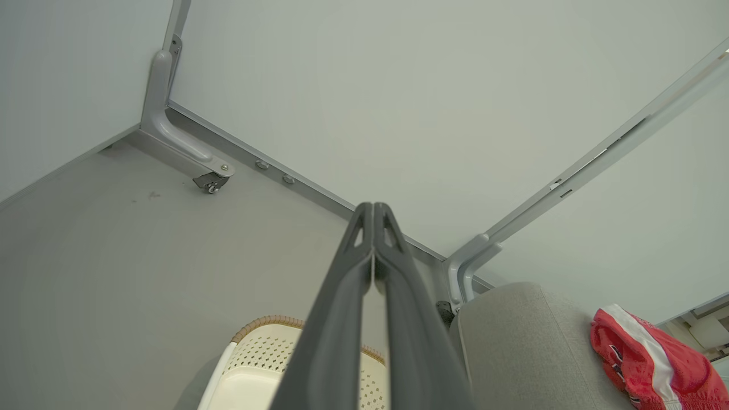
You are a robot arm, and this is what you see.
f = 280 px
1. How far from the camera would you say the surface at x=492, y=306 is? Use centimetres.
Approx. 63.1 centimetres
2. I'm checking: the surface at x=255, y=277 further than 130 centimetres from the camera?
No
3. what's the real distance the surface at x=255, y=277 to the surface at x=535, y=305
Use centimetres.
Approx. 57.7 centimetres
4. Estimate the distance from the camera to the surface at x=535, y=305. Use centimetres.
Approx. 56.5 centimetres
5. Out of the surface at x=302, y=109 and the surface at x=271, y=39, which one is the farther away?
The surface at x=302, y=109
